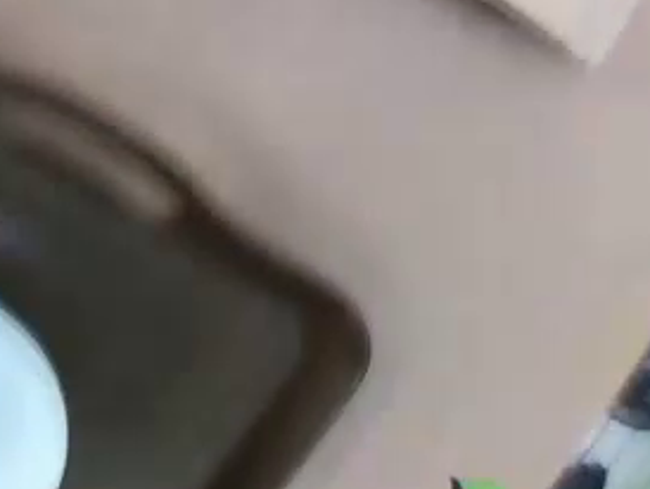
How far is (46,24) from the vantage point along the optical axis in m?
0.30

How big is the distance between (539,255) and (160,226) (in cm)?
17.7

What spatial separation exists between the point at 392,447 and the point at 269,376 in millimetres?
77

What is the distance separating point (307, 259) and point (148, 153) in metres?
0.09

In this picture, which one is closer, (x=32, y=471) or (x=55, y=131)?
(x=32, y=471)

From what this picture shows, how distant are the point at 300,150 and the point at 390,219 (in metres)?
0.05

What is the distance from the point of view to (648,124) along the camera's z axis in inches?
15.55

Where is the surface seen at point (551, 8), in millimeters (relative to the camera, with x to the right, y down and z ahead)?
(92, -94, 330)

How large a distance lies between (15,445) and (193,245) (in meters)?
0.11

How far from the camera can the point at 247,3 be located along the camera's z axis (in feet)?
1.06

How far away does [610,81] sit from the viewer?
1.256 feet

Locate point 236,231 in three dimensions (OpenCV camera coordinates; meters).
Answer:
(-0.033, -0.005, 0.323)

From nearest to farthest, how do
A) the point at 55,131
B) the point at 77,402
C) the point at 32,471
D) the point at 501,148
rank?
the point at 32,471 → the point at 55,131 → the point at 77,402 → the point at 501,148

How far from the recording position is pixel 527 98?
0.37m

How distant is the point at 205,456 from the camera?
369 mm

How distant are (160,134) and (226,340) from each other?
91 millimetres

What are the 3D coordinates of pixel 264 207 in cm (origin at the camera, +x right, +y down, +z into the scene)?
(-2.5, -1.5, 35.0)

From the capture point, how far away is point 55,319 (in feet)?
1.09

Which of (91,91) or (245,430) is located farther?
(245,430)

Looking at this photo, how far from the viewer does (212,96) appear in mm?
331

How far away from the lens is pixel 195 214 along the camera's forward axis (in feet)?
1.08

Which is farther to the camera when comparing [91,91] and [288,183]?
[288,183]

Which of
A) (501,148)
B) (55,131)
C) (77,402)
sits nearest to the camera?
(55,131)
